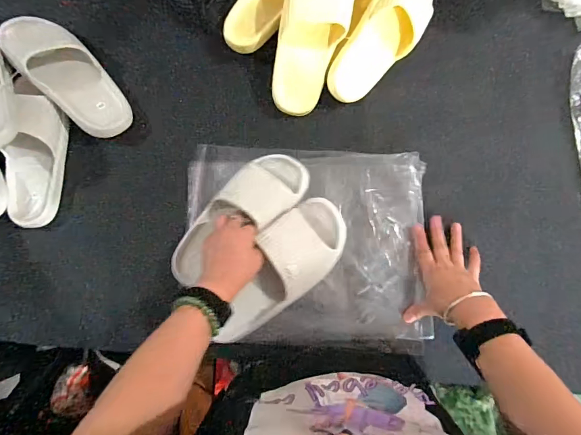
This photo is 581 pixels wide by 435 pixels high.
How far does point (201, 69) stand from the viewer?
2.176ft

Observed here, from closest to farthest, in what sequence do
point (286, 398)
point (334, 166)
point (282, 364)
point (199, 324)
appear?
point (286, 398) → point (199, 324) → point (282, 364) → point (334, 166)

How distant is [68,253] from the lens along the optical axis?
2.337ft

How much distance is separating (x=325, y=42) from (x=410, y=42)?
0.457 feet

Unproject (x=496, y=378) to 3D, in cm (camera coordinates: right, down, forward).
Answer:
(22.8, 17.7, 44.0)

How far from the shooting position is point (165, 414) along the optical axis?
0.405 meters

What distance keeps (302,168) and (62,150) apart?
1.395 ft

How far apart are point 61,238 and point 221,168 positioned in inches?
12.89

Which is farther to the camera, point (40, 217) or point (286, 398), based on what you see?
point (40, 217)

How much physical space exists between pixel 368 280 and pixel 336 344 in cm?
11.3

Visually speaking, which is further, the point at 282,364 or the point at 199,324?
the point at 282,364

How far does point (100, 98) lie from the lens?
2.163ft

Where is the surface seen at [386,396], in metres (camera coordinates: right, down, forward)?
(0.084, 0.158, 0.348)

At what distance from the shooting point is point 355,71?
24.74 inches

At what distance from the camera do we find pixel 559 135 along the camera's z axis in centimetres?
63.7

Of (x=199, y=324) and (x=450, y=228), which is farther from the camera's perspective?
(x=450, y=228)

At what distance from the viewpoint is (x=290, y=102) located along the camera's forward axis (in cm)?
65.2

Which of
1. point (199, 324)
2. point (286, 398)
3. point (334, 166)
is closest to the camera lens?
point (286, 398)

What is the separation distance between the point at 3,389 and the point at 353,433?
98.1cm

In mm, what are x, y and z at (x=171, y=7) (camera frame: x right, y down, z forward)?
(-210, -370, 664)

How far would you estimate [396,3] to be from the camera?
1.971ft

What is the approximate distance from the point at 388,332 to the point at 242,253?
0.266 m

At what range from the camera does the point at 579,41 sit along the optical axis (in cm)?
63.4
